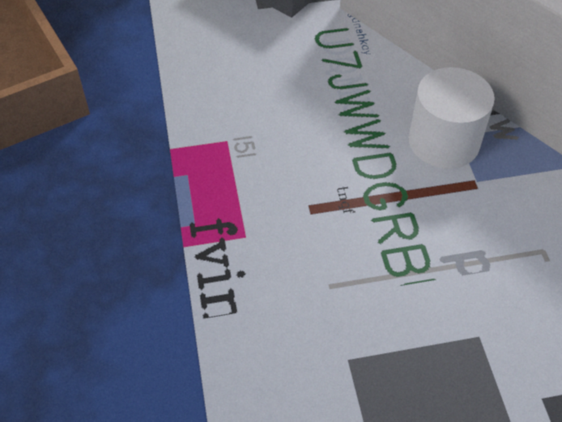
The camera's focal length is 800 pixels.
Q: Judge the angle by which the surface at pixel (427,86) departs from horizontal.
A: 0°
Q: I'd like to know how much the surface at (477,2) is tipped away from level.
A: 90°
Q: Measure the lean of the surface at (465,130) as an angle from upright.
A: 0°
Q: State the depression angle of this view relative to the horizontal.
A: 54°
